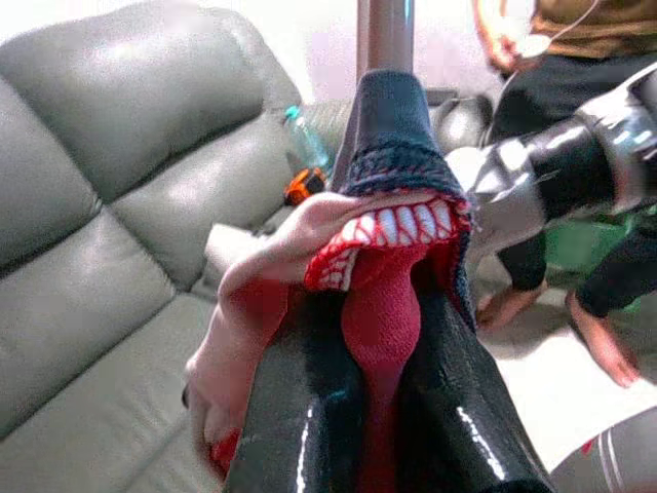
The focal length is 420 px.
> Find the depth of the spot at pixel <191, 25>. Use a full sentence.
The distance from the camera to the spot at pixel <191, 25> is 1024 mm.
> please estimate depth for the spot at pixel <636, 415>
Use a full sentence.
Measured from the camera, the spot at pixel <636, 415> is 369 mm away.
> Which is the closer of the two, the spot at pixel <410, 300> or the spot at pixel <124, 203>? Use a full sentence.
In the depth comparison of the spot at pixel <410, 300> and the spot at pixel <124, 203>, the closer one is the spot at pixel <410, 300>.
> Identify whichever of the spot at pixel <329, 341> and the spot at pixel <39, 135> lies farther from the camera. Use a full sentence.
Of the spot at pixel <329, 341> and the spot at pixel <39, 135>, the more distant from the viewpoint is the spot at pixel <39, 135>.
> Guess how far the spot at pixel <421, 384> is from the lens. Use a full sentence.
The spot at pixel <421, 384> is at a depth of 54 mm.
